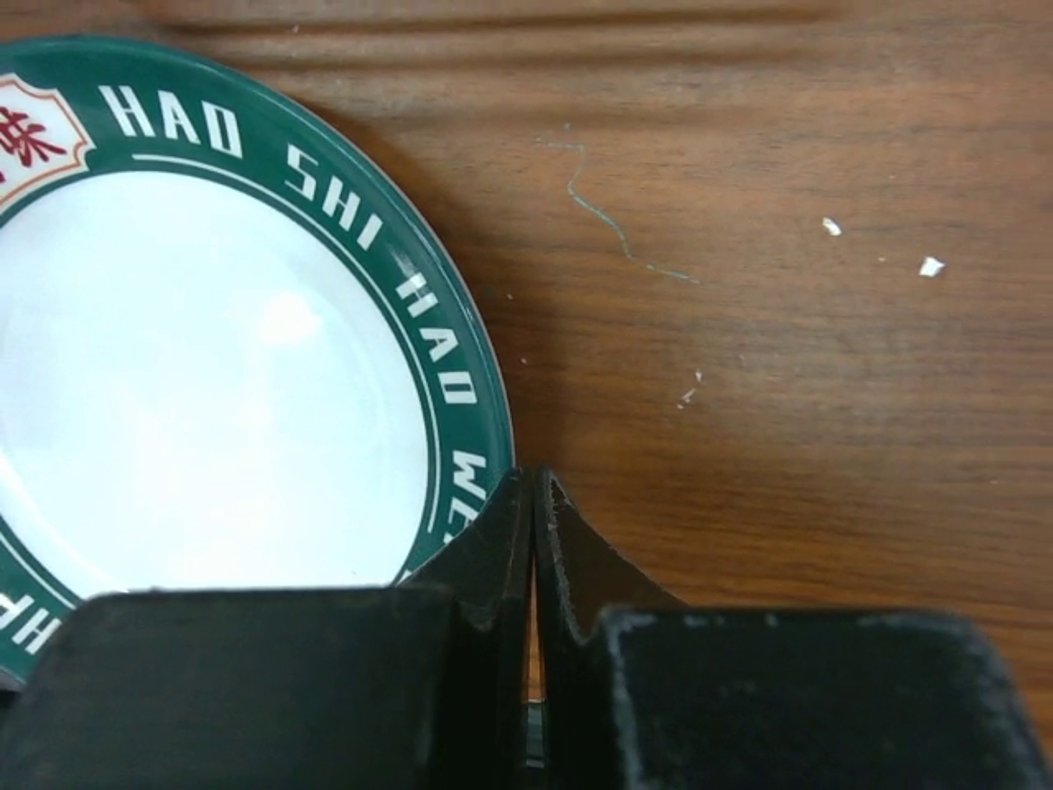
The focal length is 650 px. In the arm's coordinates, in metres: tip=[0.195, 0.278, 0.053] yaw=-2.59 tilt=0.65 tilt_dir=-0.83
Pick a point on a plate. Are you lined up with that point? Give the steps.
Plate: pixel (254, 394)
Going straight down, the gripper lands at: (555, 433)
Error right in the image ≈ -0.086 m
Error up in the image ≈ 0.012 m
Image right, in the arm's axes = (cos(yaw), sin(yaw)) = (cos(-2.59), sin(-2.59)) = (-0.852, -0.524)
Image up, in the arm's axes = (-sin(yaw), cos(yaw)) = (0.524, -0.852)
Move = error right * image right + error up * image up = -0.086 * (-0.852, -0.524) + 0.012 * (0.524, -0.852) = (0.080, 0.035) m
Target = tip + move = (0.195, 0.278) + (0.080, 0.035) = (0.275, 0.313) m
Distance to move = sqrt(0.080^2 + 0.035^2) = 0.087 m
Lined up (within 0.02 m)? 0.087 >= 0.02, so no
